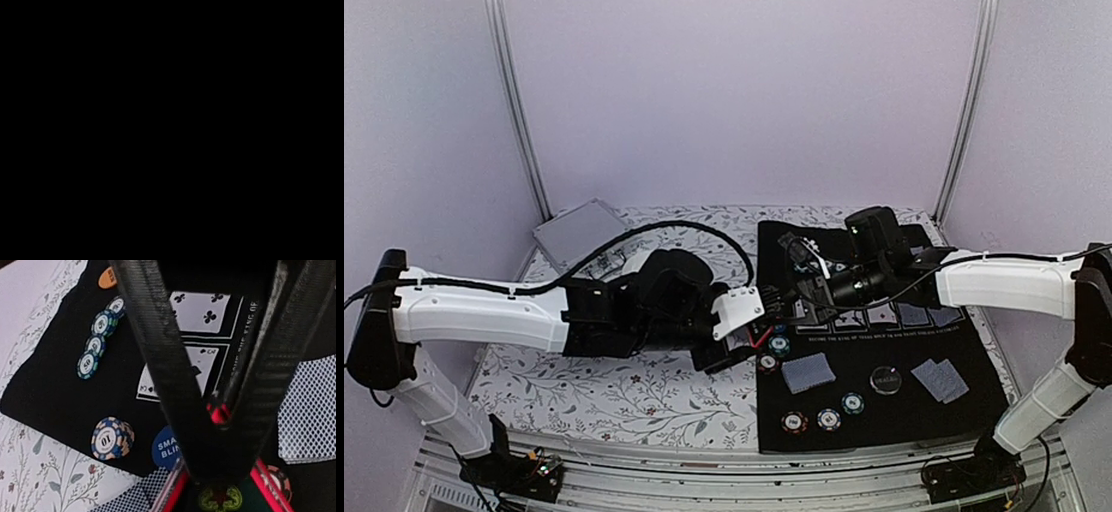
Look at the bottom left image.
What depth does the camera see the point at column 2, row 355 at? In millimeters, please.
601 millimeters
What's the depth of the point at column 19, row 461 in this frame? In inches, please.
18.1 inches
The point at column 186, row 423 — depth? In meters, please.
0.084 meters
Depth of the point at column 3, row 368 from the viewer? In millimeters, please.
603 millimeters
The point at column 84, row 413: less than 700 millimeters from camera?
yes
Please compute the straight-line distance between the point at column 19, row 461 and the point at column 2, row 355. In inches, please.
9.4 inches
